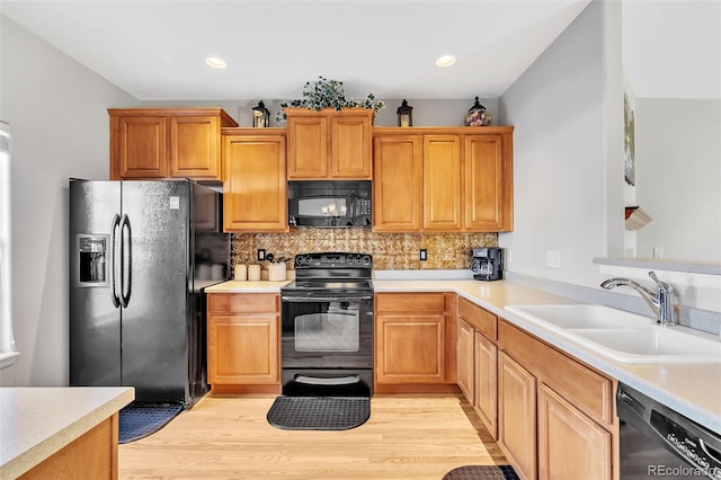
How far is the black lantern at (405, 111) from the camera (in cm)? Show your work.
Opposite edges: (404, 99), (404, 127)
True span ≈ 25.7 cm
Span in the image = 127 - 99 = 28 px
Focal length ≈ 340 px
Distance from the camera = focal length * true span / span in the image = 340 * 25.7 / 28 = 312.1 cm
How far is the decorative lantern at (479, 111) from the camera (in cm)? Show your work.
Opposite edges: (477, 96), (477, 126)
True span ≈ 27.6 cm
Span in the image = 126 - 96 = 30 px
Distance from the camera = focal length * true span / span in the image = 340 * 27.6 / 30 = 312.8 cm
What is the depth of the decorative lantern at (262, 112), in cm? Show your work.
Opposite edges: (261, 100), (261, 127)
True span ≈ 25.2 cm
Span in the image = 127 - 100 = 27 px
Distance from the camera = focal length * true span / span in the image = 340 * 25.2 / 27 = 317.3 cm
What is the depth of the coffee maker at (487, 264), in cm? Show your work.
Opposite edges: (488, 246), (488, 281)
True span ≈ 31.0 cm
Span in the image = 281 - 246 = 35 px
Distance from the camera = focal length * true span / span in the image = 340 * 31.0 / 35 = 301.1 cm
